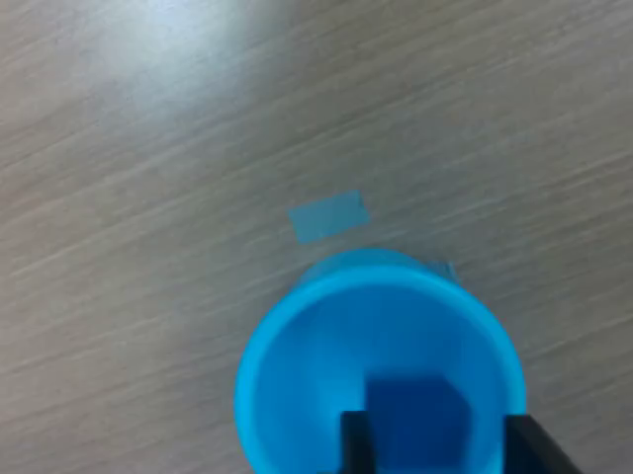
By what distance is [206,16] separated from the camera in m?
0.256

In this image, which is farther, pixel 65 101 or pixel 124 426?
pixel 124 426

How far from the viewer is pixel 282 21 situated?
256mm

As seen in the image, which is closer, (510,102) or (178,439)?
(510,102)

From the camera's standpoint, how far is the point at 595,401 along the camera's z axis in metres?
0.284

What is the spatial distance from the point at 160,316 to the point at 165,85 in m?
0.105

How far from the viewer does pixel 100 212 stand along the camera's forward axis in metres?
0.275

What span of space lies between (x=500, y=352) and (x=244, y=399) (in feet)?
0.294

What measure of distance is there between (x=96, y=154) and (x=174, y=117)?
39 mm

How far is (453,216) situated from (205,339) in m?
0.128

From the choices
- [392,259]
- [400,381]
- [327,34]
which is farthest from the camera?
[400,381]

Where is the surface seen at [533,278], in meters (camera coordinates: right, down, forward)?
(0.098, 0.018, 0.274)

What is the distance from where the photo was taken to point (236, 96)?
0.860 ft

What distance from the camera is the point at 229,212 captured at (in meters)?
0.272

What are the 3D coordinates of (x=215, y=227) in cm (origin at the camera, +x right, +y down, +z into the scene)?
(-4.6, -0.5, 27.4)

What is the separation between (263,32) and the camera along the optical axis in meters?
0.257

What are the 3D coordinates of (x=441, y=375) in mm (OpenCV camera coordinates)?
(56, 61, 271)

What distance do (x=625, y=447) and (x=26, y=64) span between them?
323mm

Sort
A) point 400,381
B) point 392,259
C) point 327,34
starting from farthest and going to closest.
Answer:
point 400,381, point 327,34, point 392,259

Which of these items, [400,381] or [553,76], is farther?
[400,381]

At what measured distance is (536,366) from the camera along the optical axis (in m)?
0.282

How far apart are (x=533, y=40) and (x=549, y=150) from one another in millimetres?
46

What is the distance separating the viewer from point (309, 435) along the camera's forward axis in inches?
10.11
